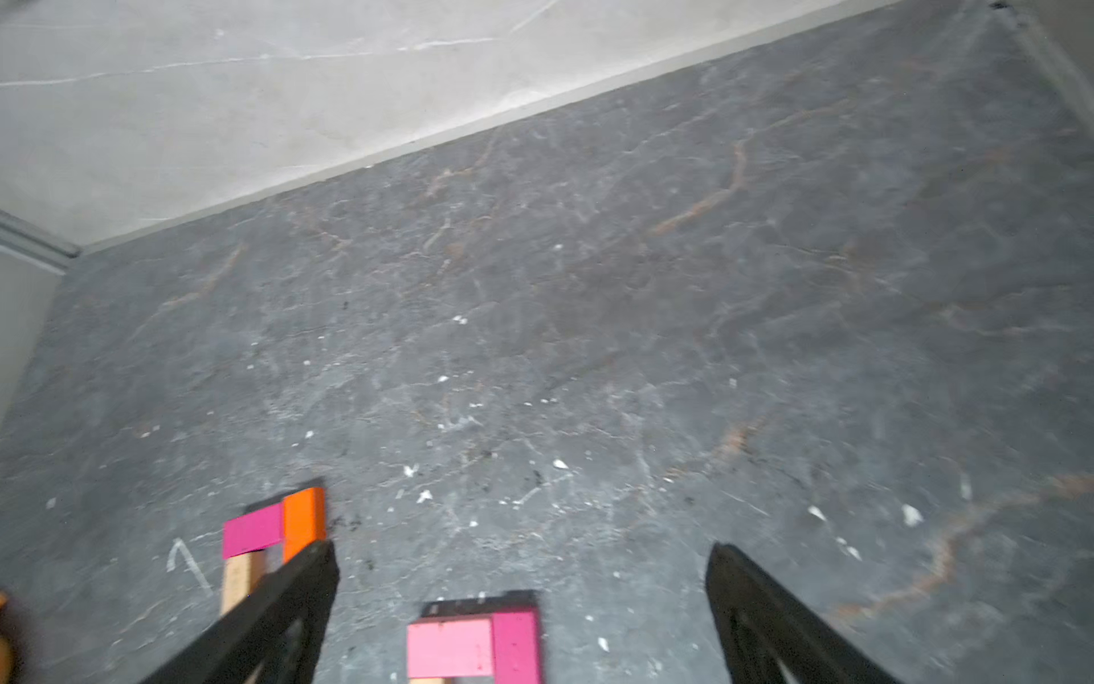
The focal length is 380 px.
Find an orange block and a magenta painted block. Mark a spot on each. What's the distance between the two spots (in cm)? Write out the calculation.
Orange block: pixel (305, 507), depth ≈ 31.3 cm
Magenta painted block: pixel (514, 625), depth ≈ 24.6 cm
Gap across the image ≈ 17.9 cm
Depth gap = 31.3 - 24.6 = 6.7 cm
Straight-line distance = √(gap across the image² + depth gap²) = √(17.9² + 6.7²) = 19.1 cm
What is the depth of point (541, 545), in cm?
27.1
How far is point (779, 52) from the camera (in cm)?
35.8
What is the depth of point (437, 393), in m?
0.33
